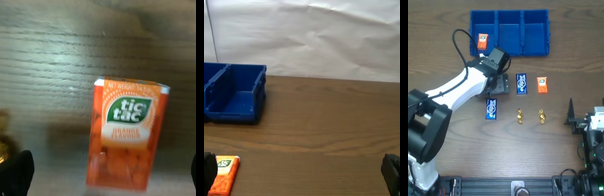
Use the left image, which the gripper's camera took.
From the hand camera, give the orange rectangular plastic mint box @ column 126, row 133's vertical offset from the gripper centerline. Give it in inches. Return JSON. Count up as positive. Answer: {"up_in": 0.6}
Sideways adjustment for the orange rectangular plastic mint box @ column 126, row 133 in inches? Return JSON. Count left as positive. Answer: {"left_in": -0.3}
